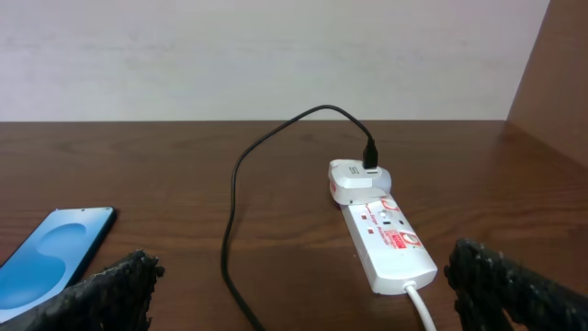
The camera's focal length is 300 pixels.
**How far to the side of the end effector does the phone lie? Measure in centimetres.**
left: 23 centimeters

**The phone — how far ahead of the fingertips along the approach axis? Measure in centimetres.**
about 14 centimeters

